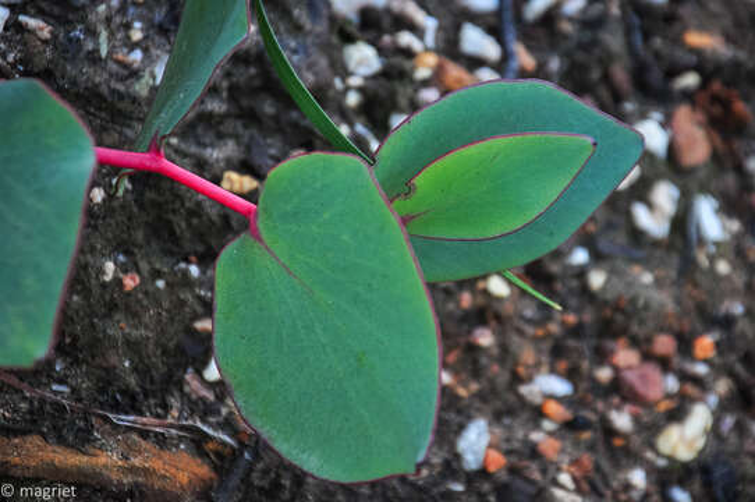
Input: Width across the green leaf @ (329, 324), please. (Unit: centimeters)
Output: 3.2
Input: What's the overall length of the green leaf @ (329, 324) (centimeters)?
Output: 4.8
